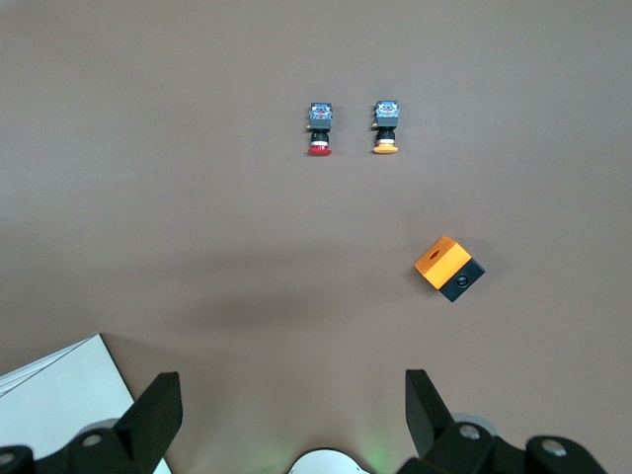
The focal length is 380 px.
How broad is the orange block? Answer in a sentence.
To fit around the orange block, the fingers should spread 7.0 centimeters.
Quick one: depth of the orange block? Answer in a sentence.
The camera's distance to the orange block comes out to 58.2 centimeters.
